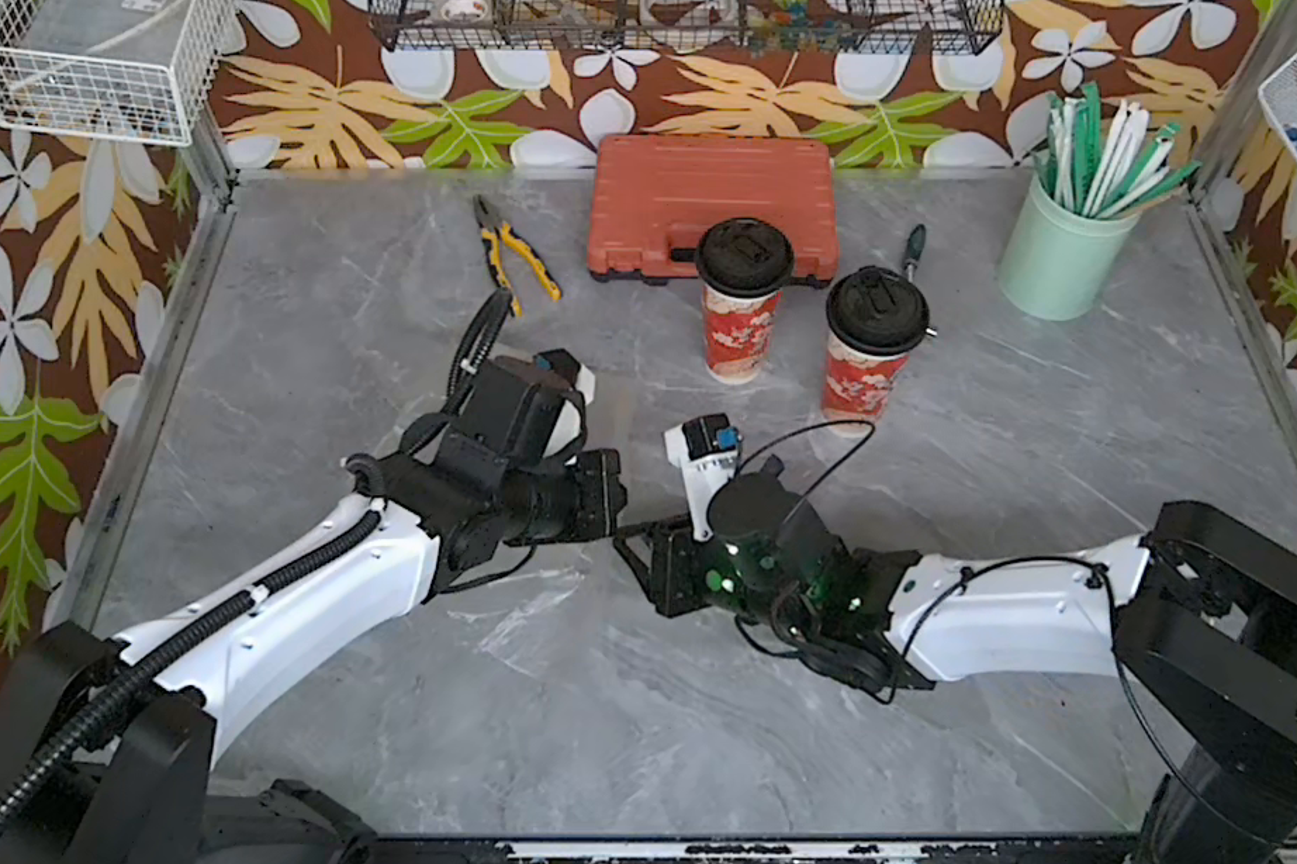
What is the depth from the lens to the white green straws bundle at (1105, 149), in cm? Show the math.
True size ≈ 12.7 cm
Edge pixels: (1038, 149), (1172, 149)
Size in the image = 1172 - 1038 = 134 px
Focal length ≈ 1030 px
Distance = focal length * true size / size in the image = 1030 * 12.7 / 134 = 97.6 cm
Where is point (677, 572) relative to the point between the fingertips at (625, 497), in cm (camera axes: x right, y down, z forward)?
4.2, 3.4, -10.1
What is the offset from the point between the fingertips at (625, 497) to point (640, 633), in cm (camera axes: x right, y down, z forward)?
1.3, 12.2, 2.1
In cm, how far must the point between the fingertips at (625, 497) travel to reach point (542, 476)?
14.2
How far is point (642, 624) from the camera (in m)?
0.894
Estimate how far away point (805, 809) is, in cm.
80.2
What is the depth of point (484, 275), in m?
1.137
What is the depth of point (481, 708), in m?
0.852
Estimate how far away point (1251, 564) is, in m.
0.496
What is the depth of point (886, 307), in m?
0.886
